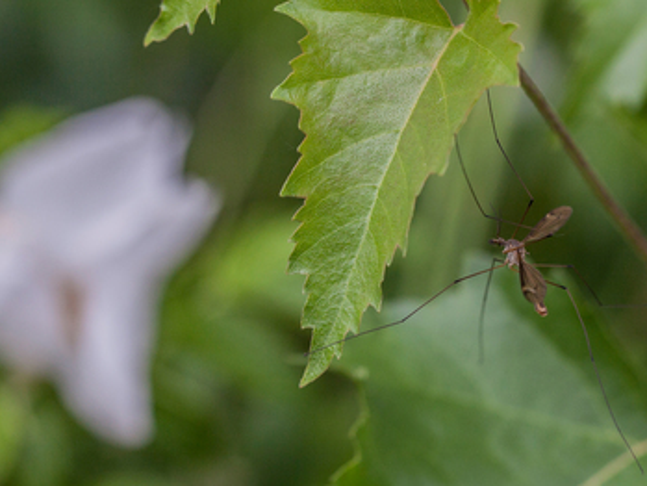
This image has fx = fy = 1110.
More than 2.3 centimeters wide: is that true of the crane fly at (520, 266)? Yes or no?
Yes.
